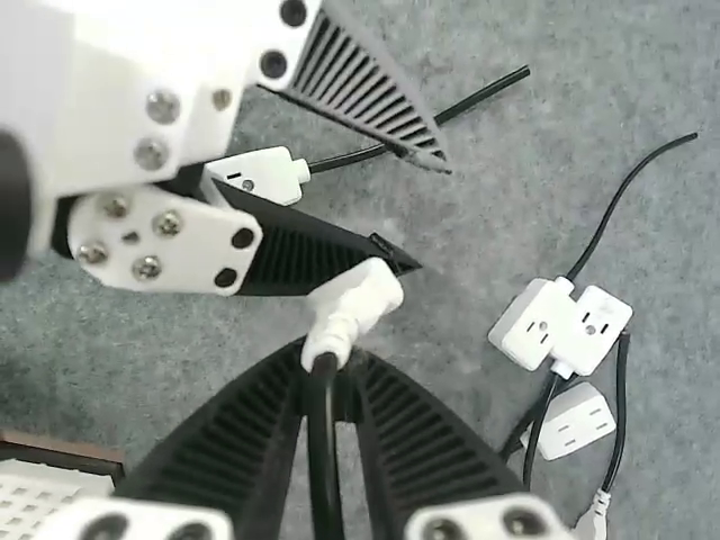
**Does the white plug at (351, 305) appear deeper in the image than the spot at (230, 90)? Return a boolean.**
True

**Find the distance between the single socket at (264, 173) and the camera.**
24.1 centimetres

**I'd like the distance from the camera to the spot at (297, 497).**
28.9 centimetres

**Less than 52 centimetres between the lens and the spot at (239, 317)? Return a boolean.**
True

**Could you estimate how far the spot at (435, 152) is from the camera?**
14.4 centimetres

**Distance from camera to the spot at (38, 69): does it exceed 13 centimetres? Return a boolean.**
False

